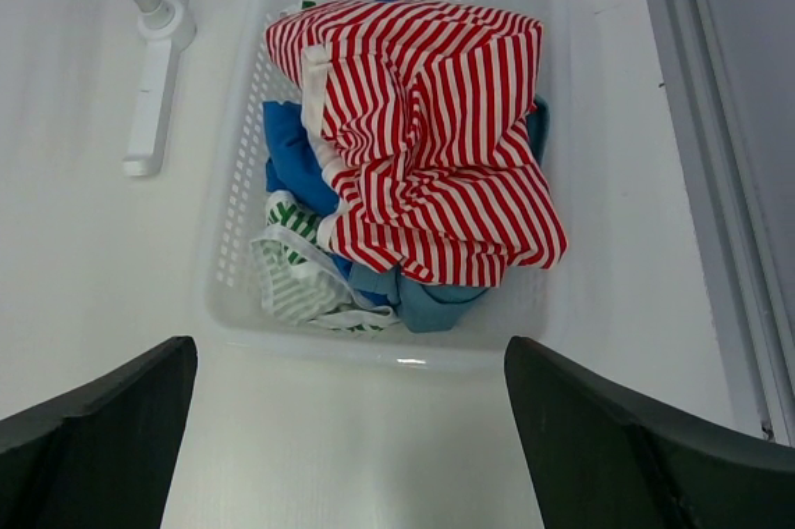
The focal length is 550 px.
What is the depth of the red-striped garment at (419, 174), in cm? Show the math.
Actual span: about 19.1 cm
Edges: (400, 1), (432, 283)
Apparent span = sqrt((432 - 400)^2 + (283 - 1)^2) = 284 px
Depth = focal length * actual span / apparent span = 550 * 19.1 / 284 = 37.0 cm
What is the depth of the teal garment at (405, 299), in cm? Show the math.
Actual span: about 8.5 cm
Edges: (354, 288), (464, 313)
Apparent span = sqrt((464 - 354)^2 + (313 - 288)^2) = 113 px
Depth = focal length * actual span / apparent span = 550 * 8.5 / 113 = 41.4 cm
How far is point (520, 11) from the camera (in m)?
0.455
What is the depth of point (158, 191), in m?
0.544
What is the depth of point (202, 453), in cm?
46.5
